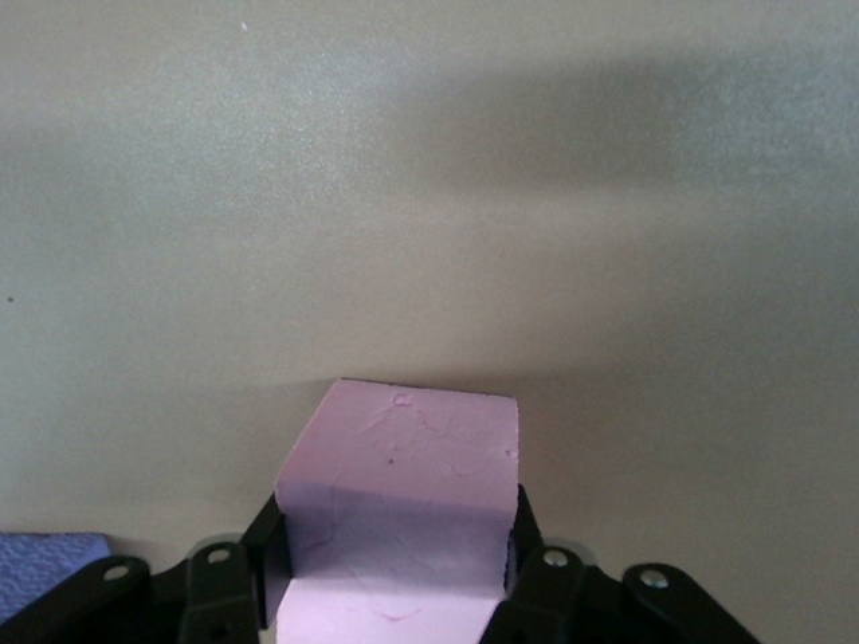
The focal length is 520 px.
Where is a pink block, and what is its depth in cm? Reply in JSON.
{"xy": [397, 479], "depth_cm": 13.5}
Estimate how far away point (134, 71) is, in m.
0.156
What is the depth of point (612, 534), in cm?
19.6
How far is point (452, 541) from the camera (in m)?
0.131
